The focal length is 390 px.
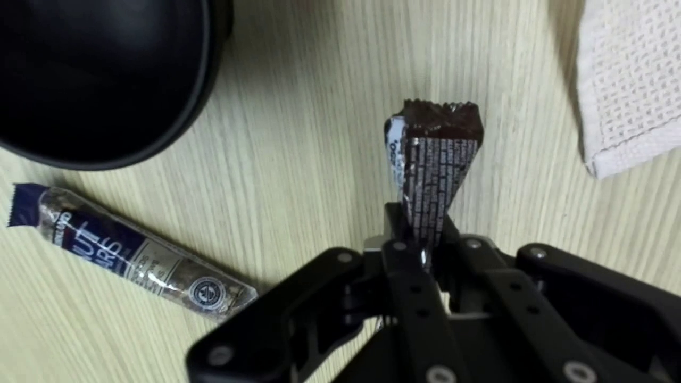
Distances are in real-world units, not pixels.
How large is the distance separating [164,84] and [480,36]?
0.142 m

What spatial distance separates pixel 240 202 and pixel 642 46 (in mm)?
206

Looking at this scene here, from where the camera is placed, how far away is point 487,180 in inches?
7.95

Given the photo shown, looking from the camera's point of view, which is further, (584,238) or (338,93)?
(584,238)

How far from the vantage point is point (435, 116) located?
0.427ft

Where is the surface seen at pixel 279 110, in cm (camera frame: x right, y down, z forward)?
(-3.3, -3.9, 19.6)

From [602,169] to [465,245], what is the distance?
107 mm

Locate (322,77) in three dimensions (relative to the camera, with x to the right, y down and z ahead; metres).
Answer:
(-0.010, -0.053, 0.187)

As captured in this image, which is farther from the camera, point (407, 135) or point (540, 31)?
point (540, 31)

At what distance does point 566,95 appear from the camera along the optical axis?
18.0 cm

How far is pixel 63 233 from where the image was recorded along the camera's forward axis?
0.217m

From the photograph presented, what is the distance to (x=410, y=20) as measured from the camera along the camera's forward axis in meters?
0.172

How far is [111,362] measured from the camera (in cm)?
29.9

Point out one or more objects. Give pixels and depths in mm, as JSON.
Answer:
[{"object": "dark brown wrapped bar", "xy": [439, 159], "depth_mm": 131}, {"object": "pale pink cloth", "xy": [633, 79], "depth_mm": 168}, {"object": "black bowl", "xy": [185, 107], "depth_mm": 134}]

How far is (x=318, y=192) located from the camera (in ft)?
0.705

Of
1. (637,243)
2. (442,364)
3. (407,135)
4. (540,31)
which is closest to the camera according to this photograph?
(442,364)

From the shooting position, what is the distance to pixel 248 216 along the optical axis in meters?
0.226

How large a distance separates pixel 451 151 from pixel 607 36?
0.089 m
